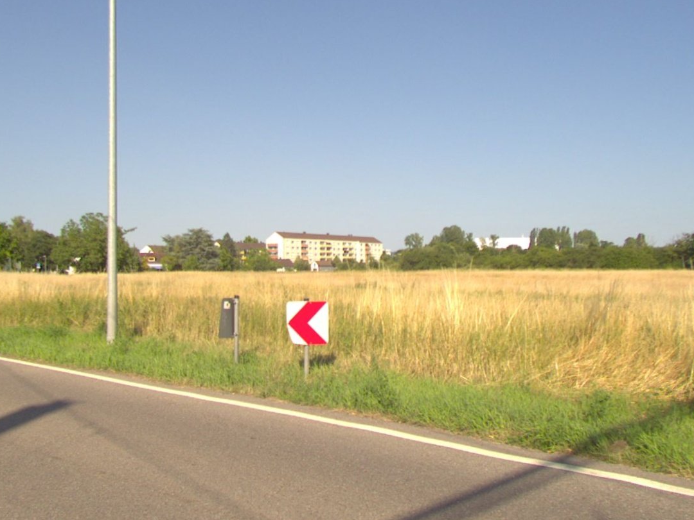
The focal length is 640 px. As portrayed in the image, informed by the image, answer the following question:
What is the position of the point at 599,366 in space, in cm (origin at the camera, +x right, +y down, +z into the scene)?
(276, 114, 727)

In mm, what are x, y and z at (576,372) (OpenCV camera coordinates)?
(2512, 1203, 7224)

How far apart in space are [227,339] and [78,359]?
219 cm

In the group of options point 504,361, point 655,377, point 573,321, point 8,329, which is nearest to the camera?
point 655,377

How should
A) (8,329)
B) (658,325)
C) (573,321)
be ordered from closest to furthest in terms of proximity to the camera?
(658,325)
(573,321)
(8,329)

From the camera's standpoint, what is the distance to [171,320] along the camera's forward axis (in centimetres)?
1103

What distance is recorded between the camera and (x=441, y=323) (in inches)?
328

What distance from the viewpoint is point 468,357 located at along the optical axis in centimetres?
766

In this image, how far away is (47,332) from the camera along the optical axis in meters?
11.5

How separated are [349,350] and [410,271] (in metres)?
1.60

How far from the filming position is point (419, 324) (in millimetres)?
8462

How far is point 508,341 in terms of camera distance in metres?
7.44

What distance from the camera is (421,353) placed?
8042 millimetres

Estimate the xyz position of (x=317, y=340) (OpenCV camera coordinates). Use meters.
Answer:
(-0.36, 0.94, 7.62)

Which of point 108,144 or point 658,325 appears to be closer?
point 658,325

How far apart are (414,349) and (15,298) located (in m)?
11.3

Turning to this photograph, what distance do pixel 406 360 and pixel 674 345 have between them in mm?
2933

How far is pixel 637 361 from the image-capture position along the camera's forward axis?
7.28m

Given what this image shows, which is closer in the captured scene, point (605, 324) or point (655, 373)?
point (655, 373)

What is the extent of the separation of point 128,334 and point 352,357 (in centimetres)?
438

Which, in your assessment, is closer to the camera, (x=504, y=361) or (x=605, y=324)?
(x=504, y=361)

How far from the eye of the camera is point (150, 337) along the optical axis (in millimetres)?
10167

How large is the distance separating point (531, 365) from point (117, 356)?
5.26m
